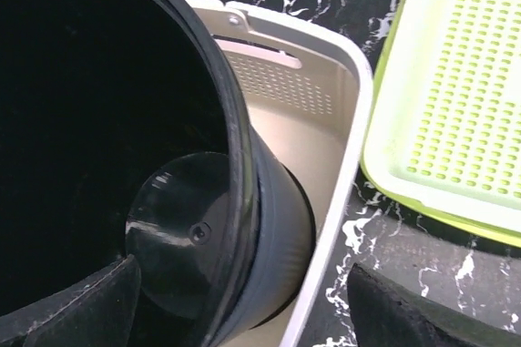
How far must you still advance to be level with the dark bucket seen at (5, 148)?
13.7 cm

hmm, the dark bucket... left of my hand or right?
Left

